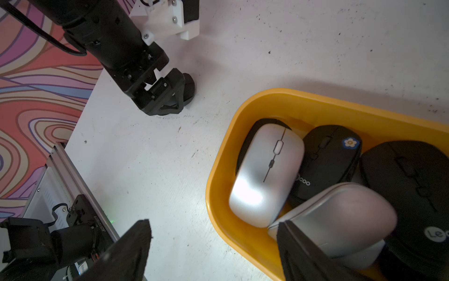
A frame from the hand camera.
1. What distance is the flat silver mouse near (264, 175) from the robot's fingertips (millimetres)? Just the number.
89
2. Quick sanity check: is the tilted silver mouse near (340, 219) closer than 60mm to the end effector tips?
no
3. Distance and direction, both horizontal and vertical, from the gripper's aim to the flower sticker near (350, 143) (millimetres)? Just the number. Positive means right and up.
[+131, +16]
4. Tell me whether the jaws would still fall short of the flower sticker near (350, 143) once pushed 200mm along their axis.
no
